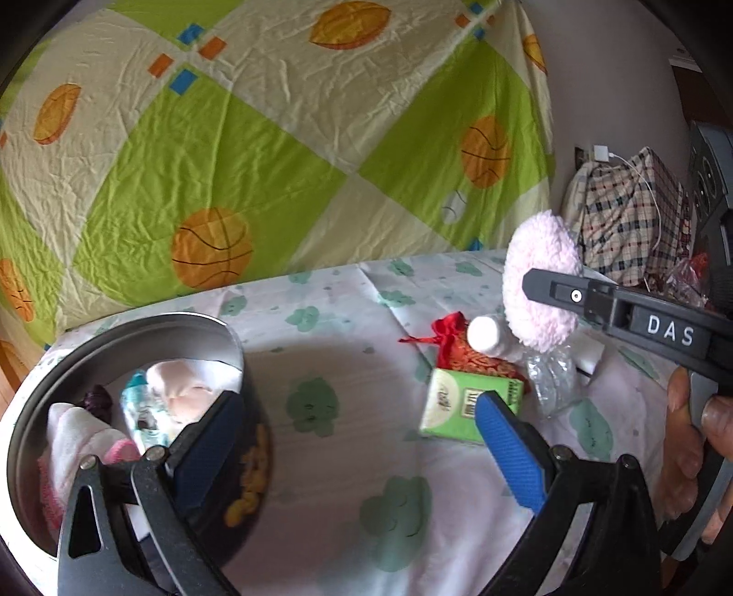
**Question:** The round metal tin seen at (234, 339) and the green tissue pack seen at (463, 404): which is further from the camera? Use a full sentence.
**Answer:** In this photo, of the round metal tin seen at (234, 339) and the green tissue pack seen at (463, 404), the more distant one is the round metal tin.

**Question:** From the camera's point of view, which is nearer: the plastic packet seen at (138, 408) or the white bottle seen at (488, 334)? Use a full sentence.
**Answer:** The nearer to the camera, of the plastic packet seen at (138, 408) and the white bottle seen at (488, 334), is the plastic packet.

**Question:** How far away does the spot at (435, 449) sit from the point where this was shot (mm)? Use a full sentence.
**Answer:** The spot at (435, 449) lies at roughly 176 millimeters from the camera.

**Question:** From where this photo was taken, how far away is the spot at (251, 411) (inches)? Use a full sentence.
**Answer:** Looking through the camera, the spot at (251, 411) is about 6.3 inches away.

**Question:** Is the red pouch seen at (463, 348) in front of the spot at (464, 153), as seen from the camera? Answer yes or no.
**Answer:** yes

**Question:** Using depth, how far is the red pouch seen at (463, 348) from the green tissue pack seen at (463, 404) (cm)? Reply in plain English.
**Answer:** Straight-line distance, the red pouch seen at (463, 348) to the green tissue pack seen at (463, 404): 7.3 centimeters.

